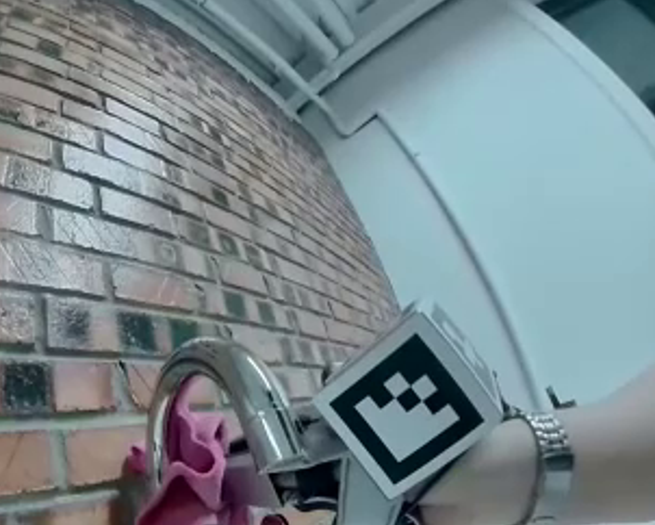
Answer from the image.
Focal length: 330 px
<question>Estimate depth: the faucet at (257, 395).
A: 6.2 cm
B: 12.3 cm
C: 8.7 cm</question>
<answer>B: 12.3 cm</answer>
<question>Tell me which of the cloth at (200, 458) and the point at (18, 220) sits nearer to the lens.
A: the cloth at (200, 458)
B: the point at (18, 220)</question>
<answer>A: the cloth at (200, 458)</answer>
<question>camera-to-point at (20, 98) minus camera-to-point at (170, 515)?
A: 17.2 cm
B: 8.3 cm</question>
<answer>A: 17.2 cm</answer>
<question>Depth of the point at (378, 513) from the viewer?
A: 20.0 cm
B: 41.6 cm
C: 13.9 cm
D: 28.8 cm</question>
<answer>C: 13.9 cm</answer>
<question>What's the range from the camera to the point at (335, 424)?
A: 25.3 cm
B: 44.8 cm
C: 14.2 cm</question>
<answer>C: 14.2 cm</answer>
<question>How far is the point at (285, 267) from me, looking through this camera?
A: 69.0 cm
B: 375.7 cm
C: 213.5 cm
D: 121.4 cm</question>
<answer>A: 69.0 cm</answer>
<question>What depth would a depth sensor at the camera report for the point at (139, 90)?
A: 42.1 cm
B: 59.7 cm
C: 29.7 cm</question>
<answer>B: 59.7 cm</answer>
